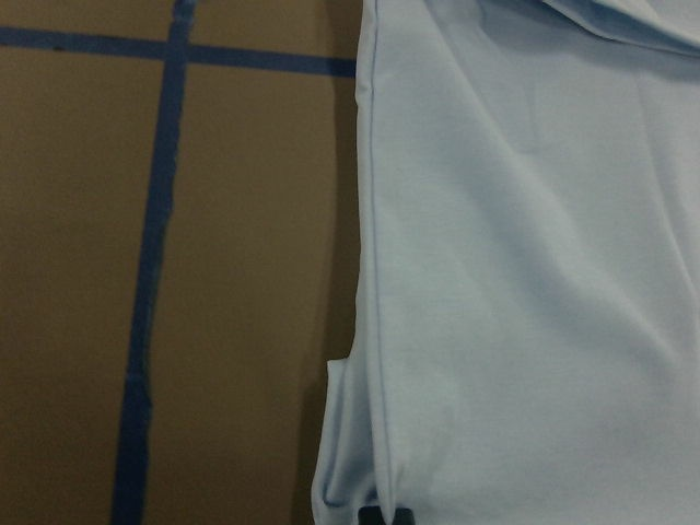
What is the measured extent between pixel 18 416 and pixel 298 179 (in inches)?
5.14

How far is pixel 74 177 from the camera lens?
199 mm

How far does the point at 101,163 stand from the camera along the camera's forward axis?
0.202m

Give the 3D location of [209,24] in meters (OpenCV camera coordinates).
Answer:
(-0.064, -0.110, 0.232)

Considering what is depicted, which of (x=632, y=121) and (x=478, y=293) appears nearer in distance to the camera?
(x=478, y=293)

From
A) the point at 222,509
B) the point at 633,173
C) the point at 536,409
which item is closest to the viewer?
the point at 222,509

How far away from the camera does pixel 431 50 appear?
235 millimetres

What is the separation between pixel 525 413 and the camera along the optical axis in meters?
0.190

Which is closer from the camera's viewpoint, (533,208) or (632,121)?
(533,208)

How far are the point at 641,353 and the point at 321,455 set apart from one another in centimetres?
13.2

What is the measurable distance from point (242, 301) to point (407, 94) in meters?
0.117

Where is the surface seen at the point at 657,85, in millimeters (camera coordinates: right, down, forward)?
(154, -90, 254)

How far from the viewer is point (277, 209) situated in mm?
206

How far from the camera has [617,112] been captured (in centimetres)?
24.5

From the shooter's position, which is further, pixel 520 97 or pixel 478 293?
pixel 520 97

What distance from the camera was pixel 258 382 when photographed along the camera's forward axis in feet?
0.596

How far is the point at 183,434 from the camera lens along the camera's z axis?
17.3 centimetres

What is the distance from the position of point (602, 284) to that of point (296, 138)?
141 mm

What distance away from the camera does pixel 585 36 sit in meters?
0.259

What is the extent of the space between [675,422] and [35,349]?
23.8 cm

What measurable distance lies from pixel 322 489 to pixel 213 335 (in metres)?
0.065

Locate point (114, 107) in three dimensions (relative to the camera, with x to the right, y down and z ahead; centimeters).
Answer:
(-9.8, -6.6, 21.1)

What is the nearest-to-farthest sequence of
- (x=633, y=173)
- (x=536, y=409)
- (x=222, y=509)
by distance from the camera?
1. (x=222, y=509)
2. (x=536, y=409)
3. (x=633, y=173)
